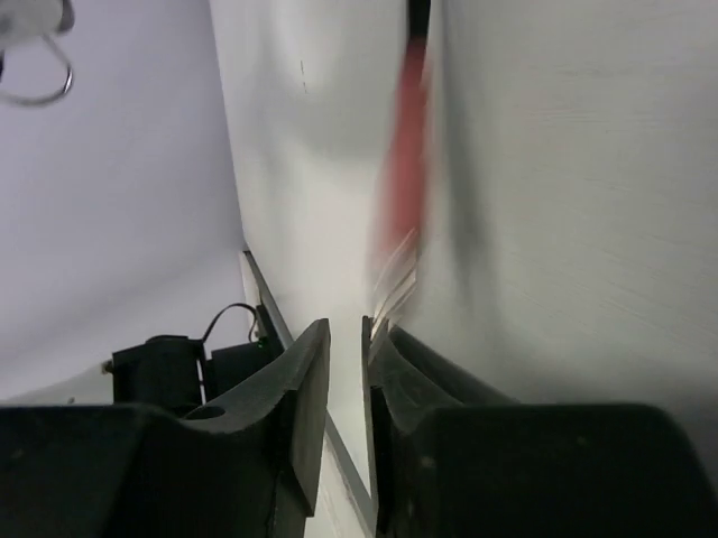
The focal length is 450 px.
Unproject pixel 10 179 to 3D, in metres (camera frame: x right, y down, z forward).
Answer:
(-0.462, -0.122, 0.578)

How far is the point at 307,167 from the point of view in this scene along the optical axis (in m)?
0.20

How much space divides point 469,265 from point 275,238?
27.8 cm

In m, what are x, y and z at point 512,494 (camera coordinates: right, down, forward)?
(0.010, 0.015, 0.030)

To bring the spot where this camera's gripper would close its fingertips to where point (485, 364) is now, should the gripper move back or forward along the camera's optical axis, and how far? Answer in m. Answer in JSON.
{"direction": "back", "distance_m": 0.060}

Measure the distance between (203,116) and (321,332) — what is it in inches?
23.27

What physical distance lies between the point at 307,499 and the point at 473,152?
7.4 cm

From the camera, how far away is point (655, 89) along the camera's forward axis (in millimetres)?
45

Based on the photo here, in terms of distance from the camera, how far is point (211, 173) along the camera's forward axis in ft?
2.16

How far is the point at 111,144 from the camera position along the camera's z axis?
0.60m

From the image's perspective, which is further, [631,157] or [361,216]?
[361,216]

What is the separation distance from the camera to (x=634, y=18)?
1.80 inches

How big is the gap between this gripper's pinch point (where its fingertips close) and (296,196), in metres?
0.12

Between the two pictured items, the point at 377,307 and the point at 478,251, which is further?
the point at 377,307

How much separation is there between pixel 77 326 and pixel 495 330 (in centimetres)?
74.7

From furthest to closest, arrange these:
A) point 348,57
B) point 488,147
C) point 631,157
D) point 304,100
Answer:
point 304,100 > point 348,57 > point 488,147 > point 631,157

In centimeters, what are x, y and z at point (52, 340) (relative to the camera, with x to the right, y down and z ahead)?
(-46.8, 10.3, 66.3)

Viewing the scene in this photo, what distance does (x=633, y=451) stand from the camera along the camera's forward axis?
0.103 feet

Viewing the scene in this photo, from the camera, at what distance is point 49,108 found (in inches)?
22.29

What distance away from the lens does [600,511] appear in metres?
0.03

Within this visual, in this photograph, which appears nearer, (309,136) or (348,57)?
(348,57)

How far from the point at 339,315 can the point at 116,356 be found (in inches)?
12.39

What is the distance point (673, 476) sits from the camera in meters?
0.03

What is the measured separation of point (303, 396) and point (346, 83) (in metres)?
0.09

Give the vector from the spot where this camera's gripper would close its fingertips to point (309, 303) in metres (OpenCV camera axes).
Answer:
(-0.026, -0.001, 0.115)

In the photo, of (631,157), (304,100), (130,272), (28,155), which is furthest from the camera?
(130,272)

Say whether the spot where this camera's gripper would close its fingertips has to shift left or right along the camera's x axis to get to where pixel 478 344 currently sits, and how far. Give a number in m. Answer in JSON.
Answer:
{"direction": "right", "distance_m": 0.029}
